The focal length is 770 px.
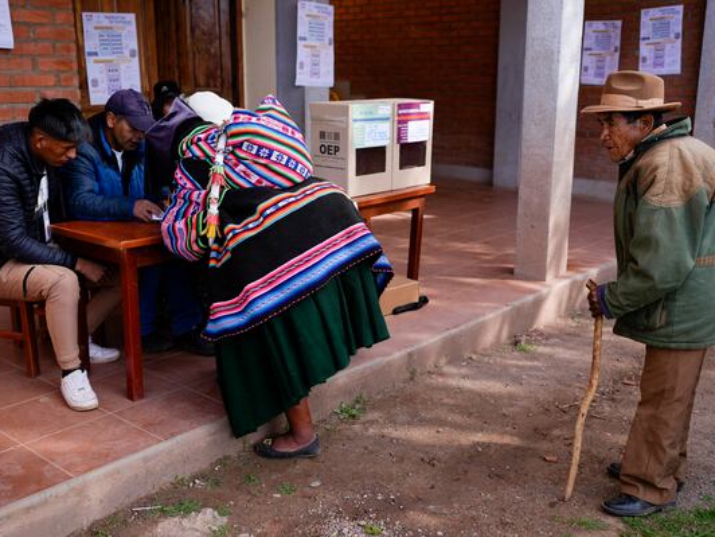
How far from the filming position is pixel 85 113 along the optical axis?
5862 millimetres

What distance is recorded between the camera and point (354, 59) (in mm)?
11916

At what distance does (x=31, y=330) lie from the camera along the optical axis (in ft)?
12.6

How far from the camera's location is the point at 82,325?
3895 mm

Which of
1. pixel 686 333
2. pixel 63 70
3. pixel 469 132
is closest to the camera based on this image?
pixel 686 333

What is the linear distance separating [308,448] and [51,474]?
1.17 meters

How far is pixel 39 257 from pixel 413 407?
6.88 ft

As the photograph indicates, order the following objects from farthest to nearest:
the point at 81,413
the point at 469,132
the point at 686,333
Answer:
the point at 469,132 → the point at 81,413 → the point at 686,333

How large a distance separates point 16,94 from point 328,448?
3333 millimetres

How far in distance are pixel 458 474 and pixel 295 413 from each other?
0.82m

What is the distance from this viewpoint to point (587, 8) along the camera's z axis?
9.48 metres

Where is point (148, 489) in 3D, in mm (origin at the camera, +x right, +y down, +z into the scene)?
(-888, 936, 3271)

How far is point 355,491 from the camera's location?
3.42 meters

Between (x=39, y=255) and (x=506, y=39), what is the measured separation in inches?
306

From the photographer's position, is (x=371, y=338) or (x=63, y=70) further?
(x=63, y=70)

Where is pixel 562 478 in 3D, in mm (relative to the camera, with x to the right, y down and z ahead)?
(954, 976, 3555)

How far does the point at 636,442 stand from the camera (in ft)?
10.5

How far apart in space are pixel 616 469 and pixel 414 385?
4.46 feet

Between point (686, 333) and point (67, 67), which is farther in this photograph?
point (67, 67)

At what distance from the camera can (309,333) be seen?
11.0 feet

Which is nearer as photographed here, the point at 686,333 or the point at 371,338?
the point at 686,333

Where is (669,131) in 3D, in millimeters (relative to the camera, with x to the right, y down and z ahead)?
(1226, -538, 2993)

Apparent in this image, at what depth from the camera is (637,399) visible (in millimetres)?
4466
